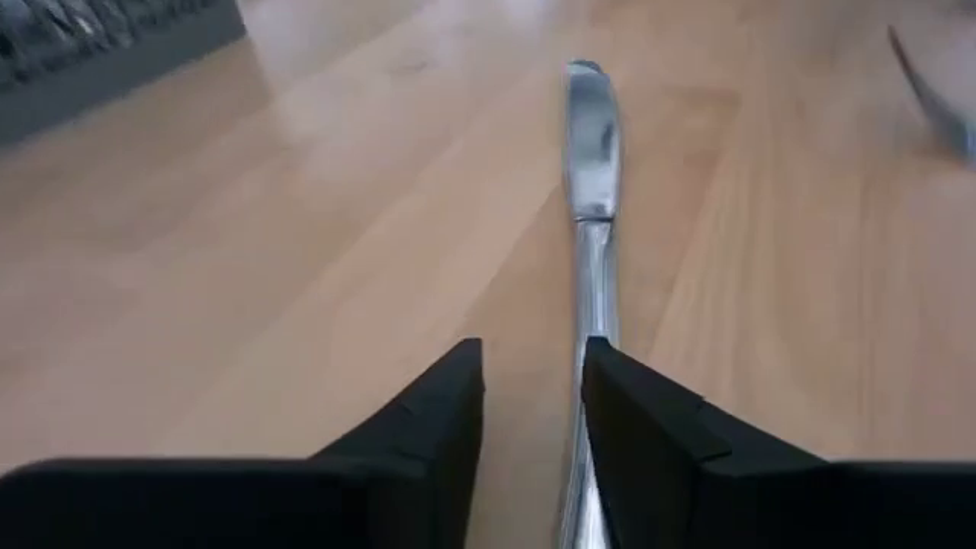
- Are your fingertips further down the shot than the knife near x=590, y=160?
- Yes.
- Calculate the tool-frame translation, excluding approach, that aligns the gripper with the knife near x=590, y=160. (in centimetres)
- The alignment correction needed for the knife near x=590, y=160 in the gripper's own frame is 2.5 cm right and 3.5 cm up.
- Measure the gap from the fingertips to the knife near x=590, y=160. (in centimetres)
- The straight-line distance between the gripper tips and the knife near x=590, y=160 is 9.6 cm.
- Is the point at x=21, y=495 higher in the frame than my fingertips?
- No.
